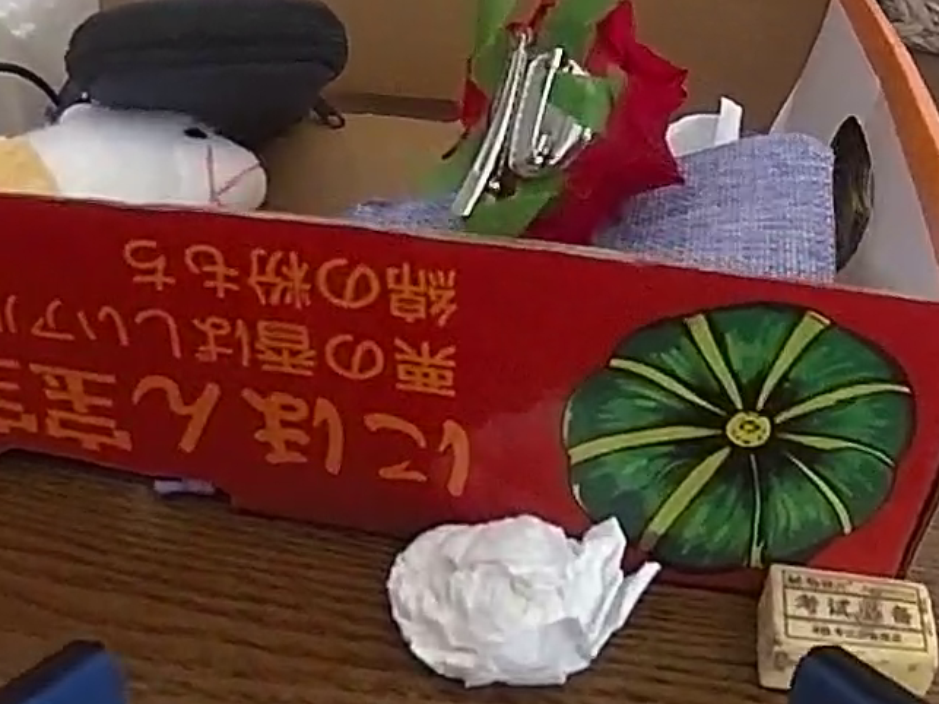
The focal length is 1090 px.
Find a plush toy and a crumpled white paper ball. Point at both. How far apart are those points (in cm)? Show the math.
Plush toy: pixel (111, 162), depth ≈ 25.2 cm
Crumpled white paper ball: pixel (513, 601), depth ≈ 18.0 cm
Difference across the image ≈ 13.1 cm
Depth difference = 25.2 − 18.0 = 7.2 cm
Straight-line distance = √(difference across the image² + depth difference²) = √(13.1² + 7.2²) = 14.9 cm
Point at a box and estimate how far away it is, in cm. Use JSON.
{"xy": [170, 352], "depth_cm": 19.4}
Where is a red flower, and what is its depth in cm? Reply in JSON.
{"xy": [618, 142], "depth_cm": 21.9}
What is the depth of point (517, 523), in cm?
18.7
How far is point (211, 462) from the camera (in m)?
0.21
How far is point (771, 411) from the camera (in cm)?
17.4
